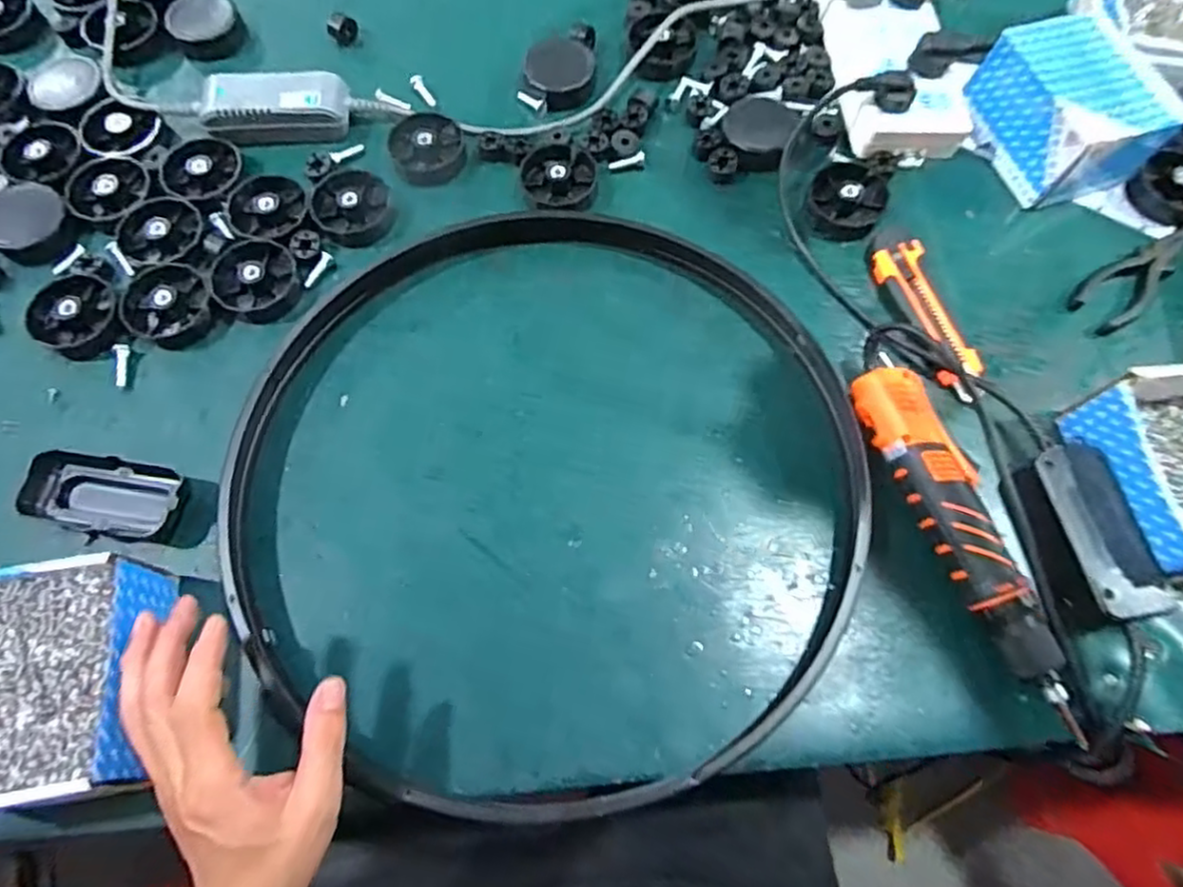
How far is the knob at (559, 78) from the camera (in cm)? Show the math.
Edge pixels: (558, 35), (558, 112)
Physical size across the line of sight ≈ 7.2 cm
Size in pixels = 112 - 35 = 77 px
Focal length ≈ 690 px
Distance from the camera = focal length · physical size / size in pixels = 690 · 7.2 / 77 = 64.5 cm
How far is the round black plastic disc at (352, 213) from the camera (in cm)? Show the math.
Edge pixels: (309, 209), (394, 209)
Physical size across the line of sight ≈ 7.4 cm
Size in pixels = 394 - 309 = 85 px
Distance from the camera = focal length · physical size / size in pixels = 690 · 7.4 / 85 = 60.1 cm
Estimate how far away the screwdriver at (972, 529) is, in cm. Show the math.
Edge pixels: (866, 370), (1088, 747)
Physical size across the line of sight ≈ 30.5 cm
Size in pixels = √((1088 - 866)² + (747 - 370)²) = 438 px
Distance from the camera = focal length · physical size / size in pixels = 690 · 30.5 / 438 = 48.0 cm
